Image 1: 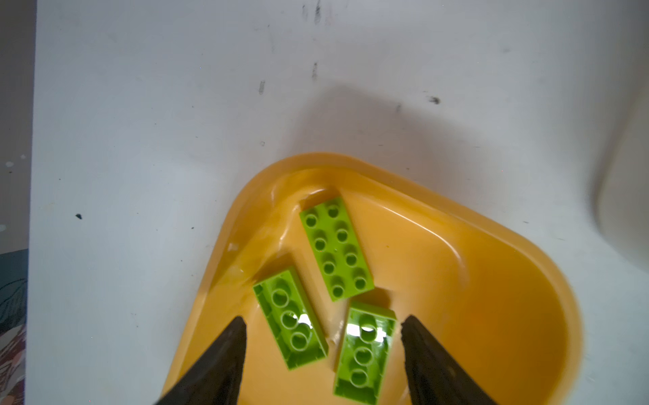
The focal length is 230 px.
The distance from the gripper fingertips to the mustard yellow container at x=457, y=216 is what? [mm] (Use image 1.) 71 mm.
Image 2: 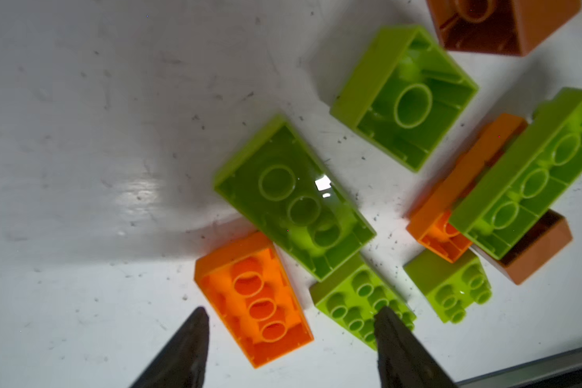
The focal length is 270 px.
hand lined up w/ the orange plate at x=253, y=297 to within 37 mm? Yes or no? Yes.
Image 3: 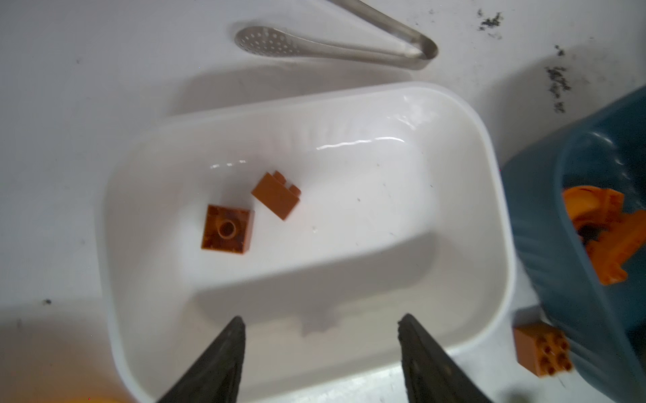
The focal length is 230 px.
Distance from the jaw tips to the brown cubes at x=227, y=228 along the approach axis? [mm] 83 mm.
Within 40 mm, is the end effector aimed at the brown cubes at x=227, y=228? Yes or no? No.
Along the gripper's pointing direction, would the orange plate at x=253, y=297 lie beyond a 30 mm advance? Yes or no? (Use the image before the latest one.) No.
